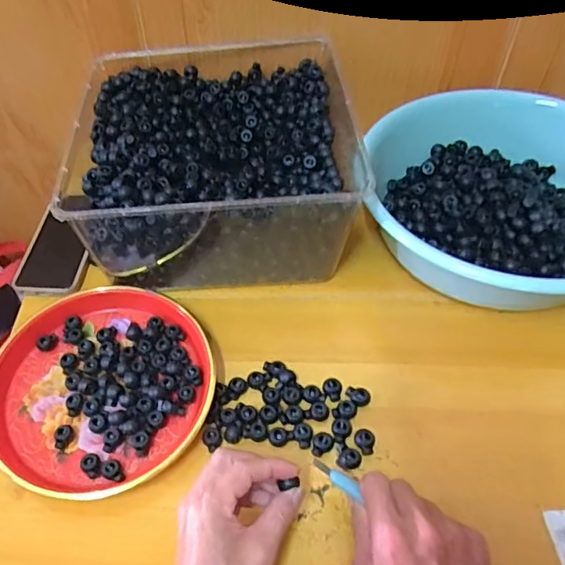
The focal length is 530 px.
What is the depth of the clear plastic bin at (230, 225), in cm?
62.3
